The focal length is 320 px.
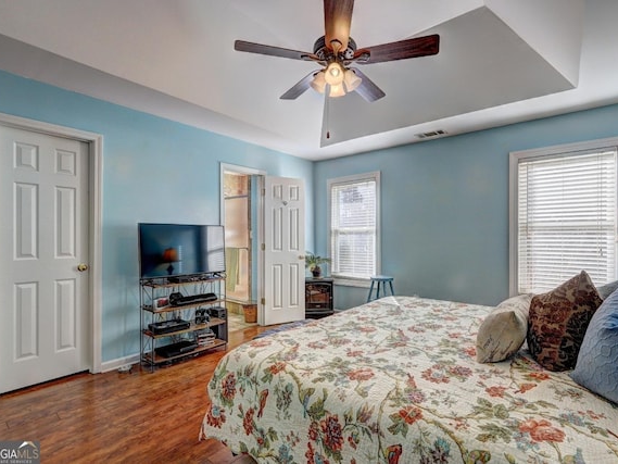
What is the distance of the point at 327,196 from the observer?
5.18 metres

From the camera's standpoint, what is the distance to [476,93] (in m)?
2.99

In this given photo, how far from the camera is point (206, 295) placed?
134 inches

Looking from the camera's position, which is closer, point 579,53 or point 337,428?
point 337,428

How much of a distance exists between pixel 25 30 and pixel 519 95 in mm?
3743

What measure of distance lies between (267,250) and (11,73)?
297cm

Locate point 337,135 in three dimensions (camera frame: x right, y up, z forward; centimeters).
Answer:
(37, 127, 420)

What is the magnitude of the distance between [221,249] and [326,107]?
2169mm

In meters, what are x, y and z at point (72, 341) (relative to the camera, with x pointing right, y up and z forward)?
(-2.09, -0.97, 2.90)

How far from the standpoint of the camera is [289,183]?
4647 mm

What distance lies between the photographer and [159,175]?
342cm

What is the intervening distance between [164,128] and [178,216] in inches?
37.0

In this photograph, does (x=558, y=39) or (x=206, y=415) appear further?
(x=558, y=39)

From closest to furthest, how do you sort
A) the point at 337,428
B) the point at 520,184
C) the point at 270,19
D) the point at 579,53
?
the point at 337,428, the point at 579,53, the point at 270,19, the point at 520,184

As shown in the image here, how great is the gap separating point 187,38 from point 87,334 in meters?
2.73

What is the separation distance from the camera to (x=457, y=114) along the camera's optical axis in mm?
3233

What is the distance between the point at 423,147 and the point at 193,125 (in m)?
2.84

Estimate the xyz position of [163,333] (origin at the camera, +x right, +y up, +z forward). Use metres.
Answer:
(-1.34, -0.94, 3.02)

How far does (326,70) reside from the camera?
2.12 meters

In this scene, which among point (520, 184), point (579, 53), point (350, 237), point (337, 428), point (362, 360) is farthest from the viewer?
point (350, 237)

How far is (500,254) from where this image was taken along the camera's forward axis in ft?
11.6

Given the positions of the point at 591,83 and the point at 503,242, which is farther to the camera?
the point at 503,242

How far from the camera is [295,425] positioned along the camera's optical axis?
49.5 inches
